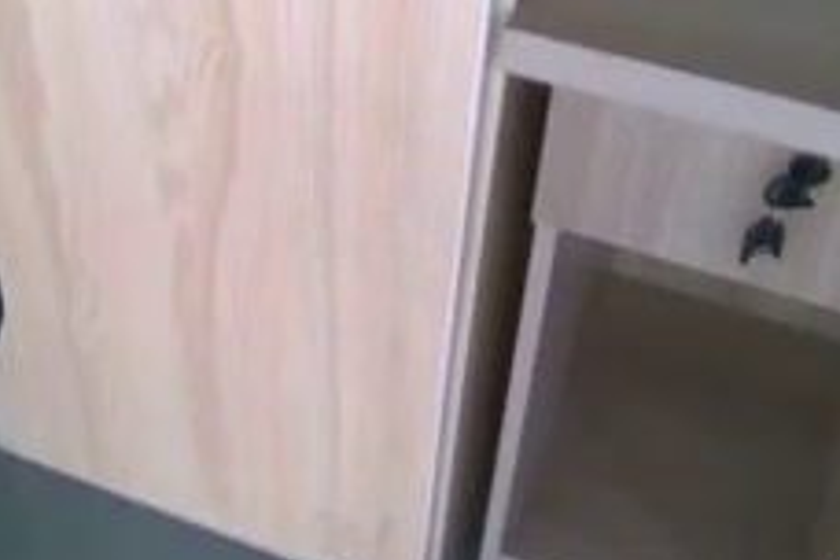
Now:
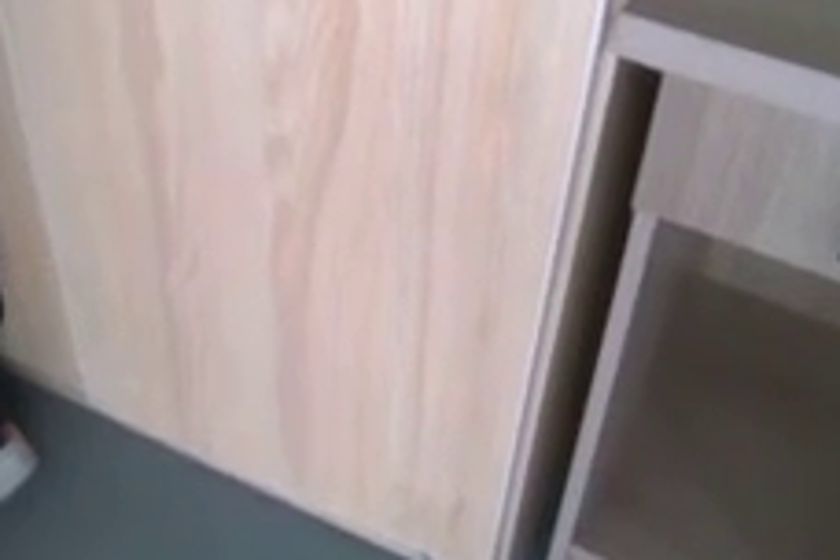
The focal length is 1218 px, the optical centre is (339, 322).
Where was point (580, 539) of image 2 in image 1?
[508, 549]
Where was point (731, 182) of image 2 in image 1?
[629, 191]
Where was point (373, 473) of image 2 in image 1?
[296, 499]
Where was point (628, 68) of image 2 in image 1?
[516, 83]
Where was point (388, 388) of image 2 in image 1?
[304, 414]
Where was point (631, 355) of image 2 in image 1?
[545, 365]
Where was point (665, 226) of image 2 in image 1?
[567, 238]
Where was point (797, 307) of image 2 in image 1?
[707, 298]
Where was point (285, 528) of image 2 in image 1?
[212, 559]
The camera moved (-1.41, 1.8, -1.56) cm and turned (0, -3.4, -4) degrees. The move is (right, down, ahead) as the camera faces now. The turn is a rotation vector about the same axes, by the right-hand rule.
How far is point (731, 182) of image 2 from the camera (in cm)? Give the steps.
Same point in image 1: (629, 191)
Lens distortion: small
Without the rotation = (629, 191) rotated by (0, 3.4, 4) degrees = (715, 212)
Shift in y = 212 − 182 = 30 px
Pixels from centre = 212 − 322 = -110 px
Depth = (focal length × move down − pixels from centre × move ahead) / shift = (1218 × 1.8 − (-110) × (-1.56)) / 30 = (2192.4 − 171.6) / 30 = 2020.8 / 30 = 67.4 cm
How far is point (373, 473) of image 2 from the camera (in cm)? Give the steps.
Same point in image 1: (296, 499)
Lens distortion: small
Without the rotation = (296, 499) rotated by (0, 3.4, 4) degrees = (356, 498)
Shift in y = 498 − 473 = 25 px
Pixels from centre = 498 − 322 = 176 px
Depth = (focal length × move down − pixels from centre × move ahead) / shift = (1218 × 1.8 − 176 × (-1.56)) / 25 = (2192.4 − (-274.56)) / 25 = 2466.96 / 25 = 98.7 cm
